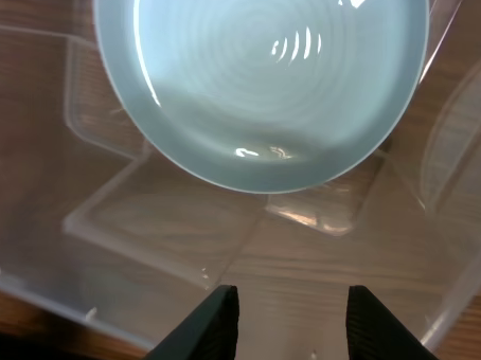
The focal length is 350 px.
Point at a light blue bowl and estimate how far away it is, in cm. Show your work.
Position in the image: (264, 76)
Opposite edges: (116, 91), (412, 91)
Span in the image = 412 − 116 = 296 px
Physical span ≈ 18.5 cm
Distance from the camera = focal length × physical span / span in the image = 350 × 18.5 / 296 = 21.9 cm
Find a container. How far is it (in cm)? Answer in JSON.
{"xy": [92, 232], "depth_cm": 32.7}
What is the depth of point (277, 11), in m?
0.21
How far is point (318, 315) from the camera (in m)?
0.31
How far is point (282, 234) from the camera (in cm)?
28.8
